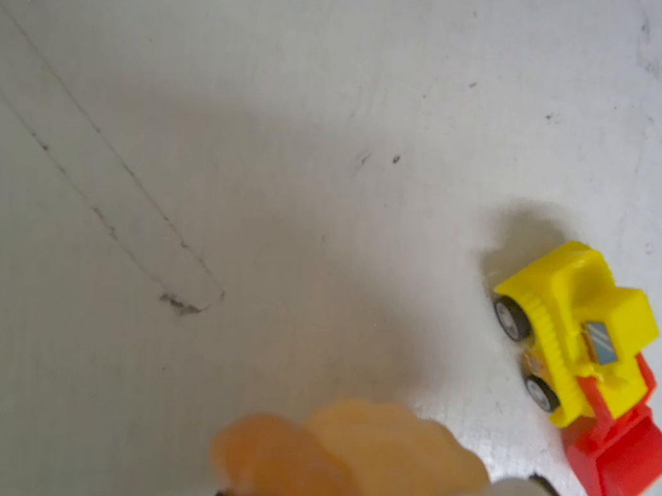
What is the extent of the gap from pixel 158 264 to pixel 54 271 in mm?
23

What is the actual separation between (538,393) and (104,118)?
13.3cm

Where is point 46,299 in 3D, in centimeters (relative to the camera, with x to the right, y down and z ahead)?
(-6.6, 1.1, 11.2)

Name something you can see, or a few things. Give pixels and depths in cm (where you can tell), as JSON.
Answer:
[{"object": "orange animal", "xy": [361, 451]}, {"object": "yellow-red vehicle", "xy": [582, 358], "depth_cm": 10.4}]

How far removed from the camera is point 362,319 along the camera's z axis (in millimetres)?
119

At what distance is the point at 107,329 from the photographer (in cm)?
11.4

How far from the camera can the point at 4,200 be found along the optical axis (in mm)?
111

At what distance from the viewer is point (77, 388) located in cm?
11.3

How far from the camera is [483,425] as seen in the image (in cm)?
12.4

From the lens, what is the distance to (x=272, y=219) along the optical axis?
0.382ft

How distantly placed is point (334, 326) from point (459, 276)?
1.50 inches

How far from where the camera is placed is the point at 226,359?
4.58 inches

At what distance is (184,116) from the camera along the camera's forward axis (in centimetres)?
11.4

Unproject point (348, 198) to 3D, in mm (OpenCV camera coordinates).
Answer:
(5, -13, 118)

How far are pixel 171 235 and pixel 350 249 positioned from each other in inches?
1.77
